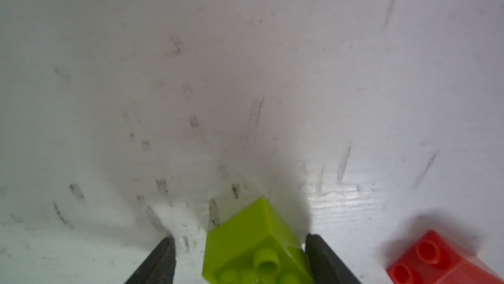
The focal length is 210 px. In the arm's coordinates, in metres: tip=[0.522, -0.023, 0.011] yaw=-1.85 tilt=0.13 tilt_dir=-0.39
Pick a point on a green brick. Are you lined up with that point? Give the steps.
Green brick: pixel (256, 265)
Going straight down, the gripper lands at: (241, 249)
Error right in the image ≈ 0.004 m
Error up in the image ≈ 0.014 m, after correcting for the viewing angle (in raw pixels, the point is below the landing spot)
Image right, in the arm's axes = (cos(yaw), sin(yaw)) = (cos(-1.85), sin(-1.85)) = (-0.276, -0.961)
Image up, in the arm's axes = (-sin(yaw), cos(yaw)) = (0.961, -0.276)
Move = error right · image right + error up · image up = 0.004 · (-0.276, -0.961) + 0.014 · (0.961, -0.276) = (0.012, -0.008) m
Goal = tip + move = (0.522, -0.023) + (0.012, -0.008) = (0.534, -0.031) m
Length of the move = √(0.012² + (-0.008)²) = 0.014 m
Lined up (within 0.02 m)? 0.014 < 0.02, so yes
